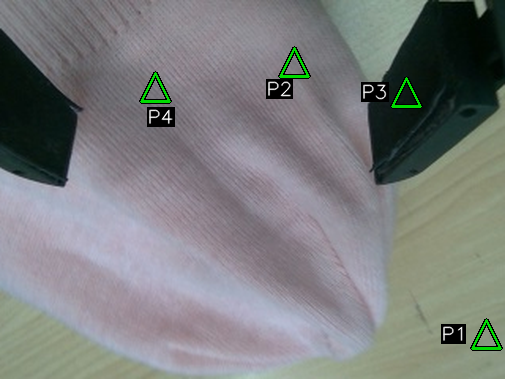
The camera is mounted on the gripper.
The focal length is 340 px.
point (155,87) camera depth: 0.12m
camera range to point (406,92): 0.08m
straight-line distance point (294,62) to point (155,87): 0.05m
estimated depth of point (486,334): 0.22m
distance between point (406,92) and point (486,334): 0.22m
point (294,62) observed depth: 0.12m
